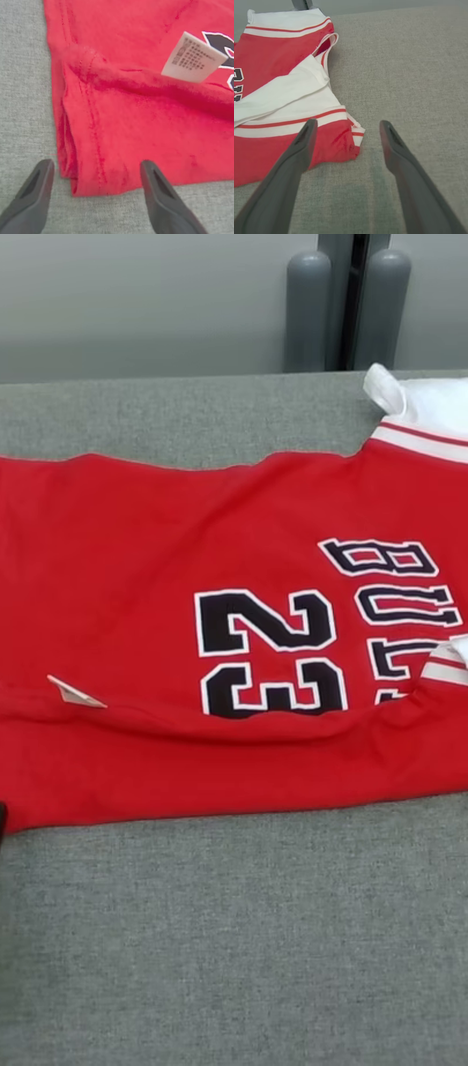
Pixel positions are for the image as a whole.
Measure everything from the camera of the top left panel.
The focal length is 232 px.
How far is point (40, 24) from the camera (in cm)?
16.1
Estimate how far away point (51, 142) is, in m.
0.130
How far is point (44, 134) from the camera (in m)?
0.131
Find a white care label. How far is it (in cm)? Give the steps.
Position in the image: (193, 57)
Endpoints: (184, 80), (206, 44)
Size in pixels = sqrt((206 - 184)^2 + (80 - 44)^2) = 42 px
Physical size ≈ 2.6 cm
Distance = focal length * physical size / size in pixels = 232 * 2.6 / 42 = 14.4 cm
